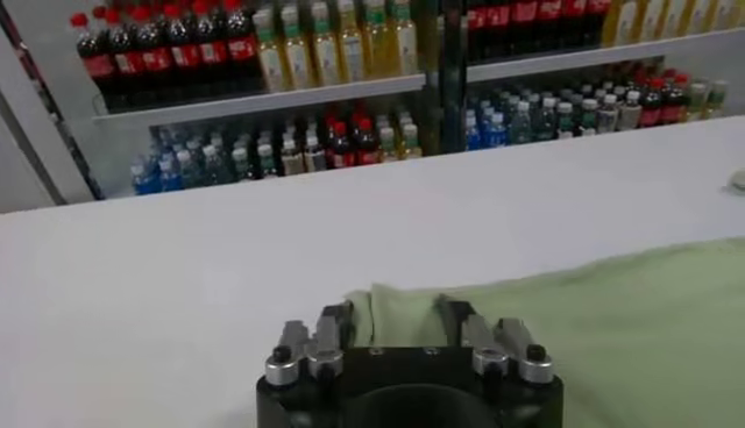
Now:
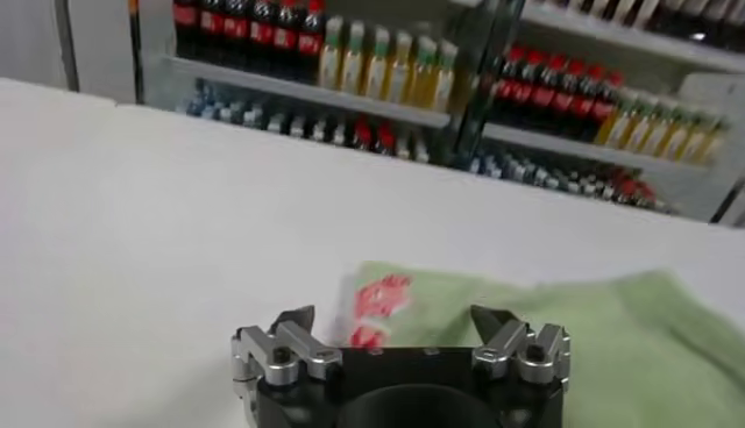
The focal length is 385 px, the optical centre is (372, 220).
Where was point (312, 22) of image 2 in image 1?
[236, 23]
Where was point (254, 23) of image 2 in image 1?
[175, 48]
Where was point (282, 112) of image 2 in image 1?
[247, 131]
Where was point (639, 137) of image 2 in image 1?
[655, 17]
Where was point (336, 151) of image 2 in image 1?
[270, 192]
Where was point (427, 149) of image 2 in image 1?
[413, 117]
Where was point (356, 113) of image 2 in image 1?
[325, 104]
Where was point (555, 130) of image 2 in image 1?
[551, 46]
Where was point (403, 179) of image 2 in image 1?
[365, 205]
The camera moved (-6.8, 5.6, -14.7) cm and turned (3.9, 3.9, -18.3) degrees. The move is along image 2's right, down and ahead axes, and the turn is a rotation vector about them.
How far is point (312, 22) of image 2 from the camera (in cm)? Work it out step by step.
Same point in image 1: (236, 23)
Lens distortion: small
With the camera's turn undone = (236, 23) rotated by (-3.9, -3.9, 18.3) degrees = (276, 15)
Disparity in x = 276 - 312 = -36 px
Pixels from centre = 276 - 372 = -96 px
Depth = (focal length * move right - pixels from centre * move ahead) / disparity = (385 * (-6.8) - (-96) * (-14.7)) / (-36) = (-2618 - 1411.2) / (-36) = -4029.2 / (-36) = 111.9 cm
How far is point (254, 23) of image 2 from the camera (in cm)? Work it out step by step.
Same point in image 1: (175, 48)
Lens distortion: small
With the camera's turn undone = (175, 48) rotated by (-3.9, -3.9, 18.3) degrees = (209, 17)
Disparity in x = 209 - 254 = -45 px
Pixels from centre = 209 - 372 = -163 px
Depth = (focal length * move right - pixels from centre * move ahead) / disparity = (385 * (-6.8) - (-163) * (-14.7)) / (-45) = (-2618 - 2396.1) / (-45) = -5014.1 / (-45) = 111.4 cm
